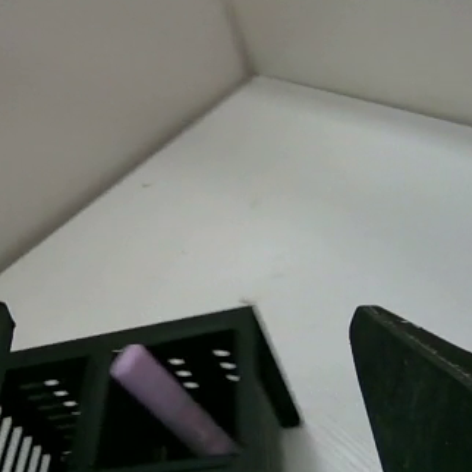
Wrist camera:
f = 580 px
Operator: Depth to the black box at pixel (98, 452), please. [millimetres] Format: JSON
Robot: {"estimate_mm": 296}
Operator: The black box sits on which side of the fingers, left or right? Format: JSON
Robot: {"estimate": "left"}
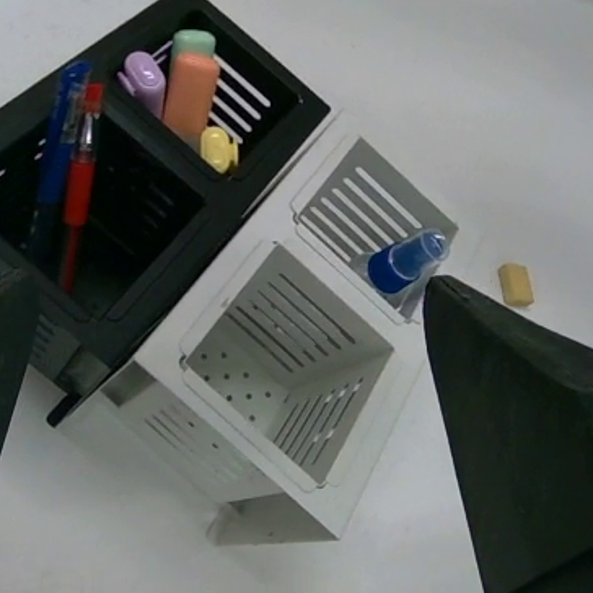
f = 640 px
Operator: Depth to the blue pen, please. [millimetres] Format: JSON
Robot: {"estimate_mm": 274}
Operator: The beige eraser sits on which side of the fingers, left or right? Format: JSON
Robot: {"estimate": "right"}
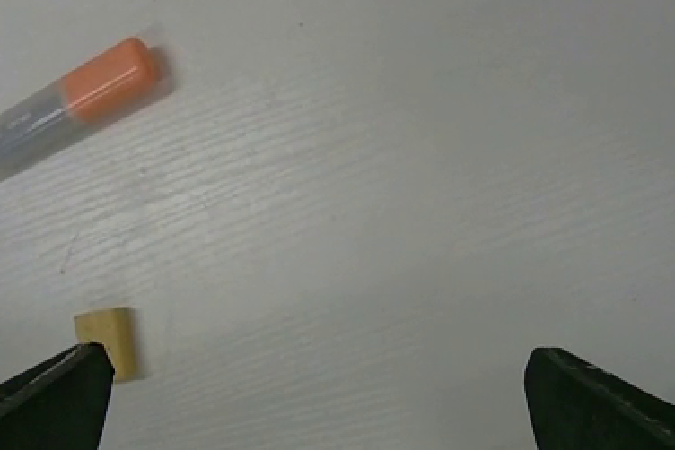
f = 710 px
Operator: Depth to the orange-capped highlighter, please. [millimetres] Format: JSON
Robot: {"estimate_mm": 315}
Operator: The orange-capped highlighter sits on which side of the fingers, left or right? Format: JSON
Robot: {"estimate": "left"}
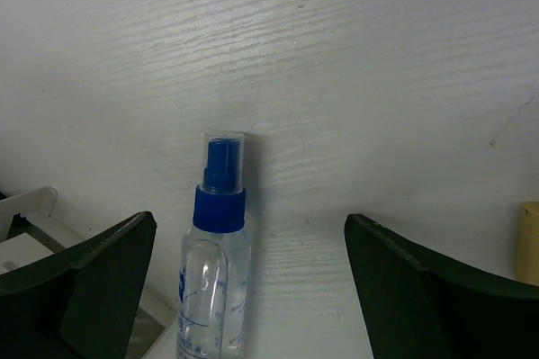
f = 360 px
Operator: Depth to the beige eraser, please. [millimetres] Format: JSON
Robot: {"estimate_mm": 127}
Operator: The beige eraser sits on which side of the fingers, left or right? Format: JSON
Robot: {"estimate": "right"}
